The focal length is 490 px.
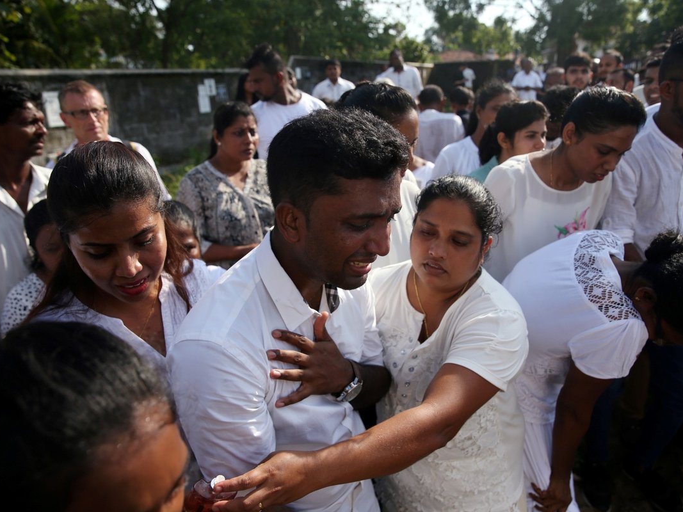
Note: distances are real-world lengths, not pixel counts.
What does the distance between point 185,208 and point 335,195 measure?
5.56 feet

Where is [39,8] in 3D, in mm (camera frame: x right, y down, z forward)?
(-6503, -5331, 10763)

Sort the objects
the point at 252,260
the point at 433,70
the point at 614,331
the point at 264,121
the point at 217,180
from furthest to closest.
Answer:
the point at 433,70 > the point at 264,121 > the point at 217,180 > the point at 614,331 > the point at 252,260

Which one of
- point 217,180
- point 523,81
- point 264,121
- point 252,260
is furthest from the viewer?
point 523,81

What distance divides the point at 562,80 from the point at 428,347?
864 centimetres

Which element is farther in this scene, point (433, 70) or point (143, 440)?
point (433, 70)

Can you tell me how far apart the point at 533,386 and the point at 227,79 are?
9972 mm

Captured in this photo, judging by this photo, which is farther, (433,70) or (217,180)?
(433,70)

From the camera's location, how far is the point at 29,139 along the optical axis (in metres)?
2.90

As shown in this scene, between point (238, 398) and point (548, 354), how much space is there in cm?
139

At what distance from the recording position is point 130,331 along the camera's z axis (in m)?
1.57

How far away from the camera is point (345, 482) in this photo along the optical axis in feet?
4.20

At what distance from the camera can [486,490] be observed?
5.79 feet

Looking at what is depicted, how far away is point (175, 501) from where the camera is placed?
91 cm

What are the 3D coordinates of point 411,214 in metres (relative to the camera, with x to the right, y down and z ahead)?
(0.35, -0.20, 2.41)

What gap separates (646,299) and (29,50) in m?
12.7

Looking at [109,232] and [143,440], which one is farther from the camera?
[109,232]

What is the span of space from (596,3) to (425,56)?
397 inches

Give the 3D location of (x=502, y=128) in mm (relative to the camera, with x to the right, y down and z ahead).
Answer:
(1104, -870, 3338)

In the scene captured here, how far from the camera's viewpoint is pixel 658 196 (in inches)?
111

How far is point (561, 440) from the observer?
2013mm

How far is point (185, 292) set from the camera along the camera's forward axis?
1782 millimetres

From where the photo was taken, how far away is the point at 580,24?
22.9 metres
